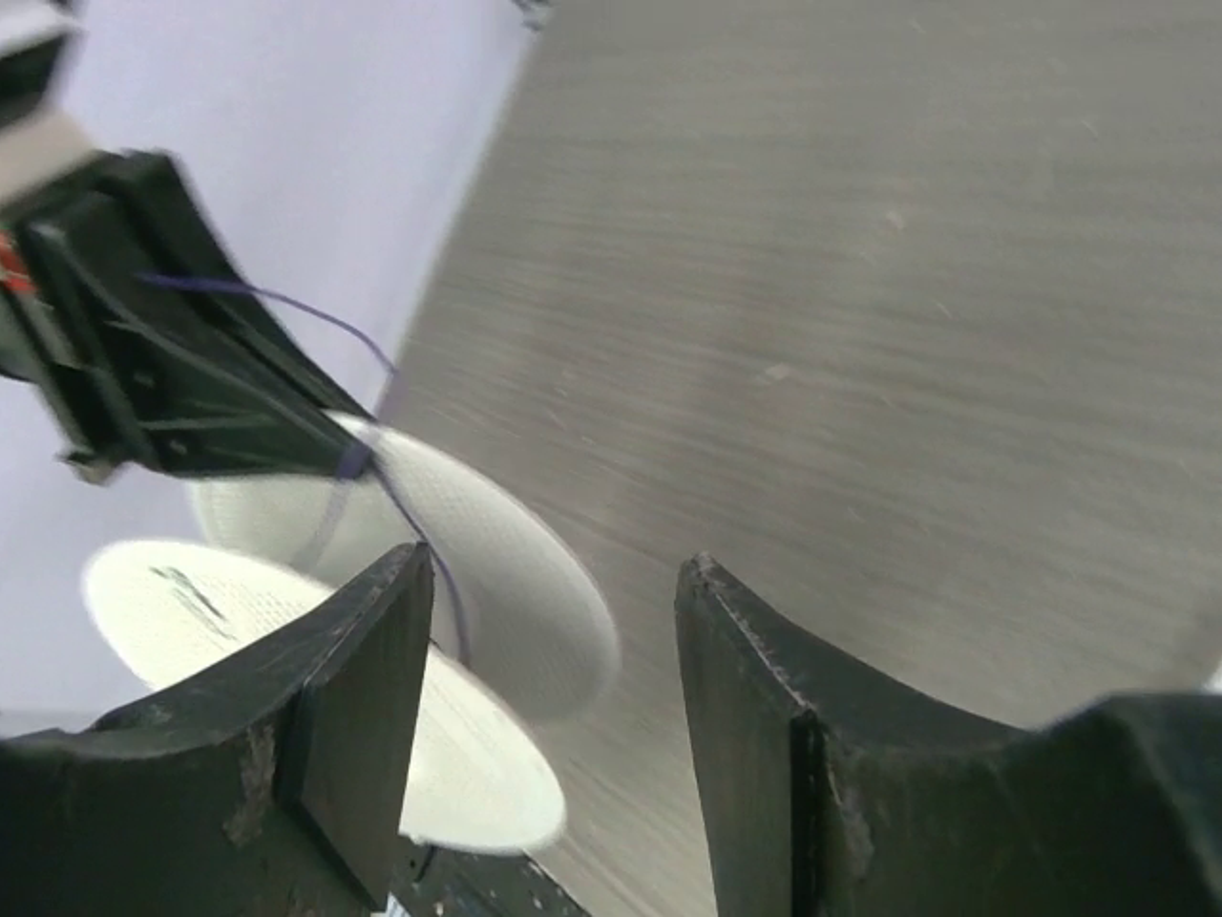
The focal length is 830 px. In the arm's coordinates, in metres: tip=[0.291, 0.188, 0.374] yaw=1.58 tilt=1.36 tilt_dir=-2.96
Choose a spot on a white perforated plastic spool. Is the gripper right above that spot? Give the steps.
White perforated plastic spool: at (186, 600)
Going straight down, the gripper lands at: (1015, 737)
Gap right in the image ≈ -0.181 m
Gap up in the image ≈ 0.031 m
Image right, in the arm's axes = (cos(yaw), sin(yaw)) = (cos(1.58), sin(1.58)) = (-0.009, 1.000)
Image up, in the arm's axes = (-sin(yaw), cos(yaw)) = (-1.000, -0.009)
Move = gap right · image right + gap up · image up = -0.181 · (-0.009, 1.000) + 0.031 · (-1.000, -0.009) = (-0.029, -0.181) m
New position = tip + move = (0.291, 0.188) + (-0.029, -0.181) = (0.262, 0.007) m
Length of the move = √((-0.029)² + (-0.181)²) = 0.183 m
Lined up (within 0.02 m)? 0.183 ≥ 0.02, so no
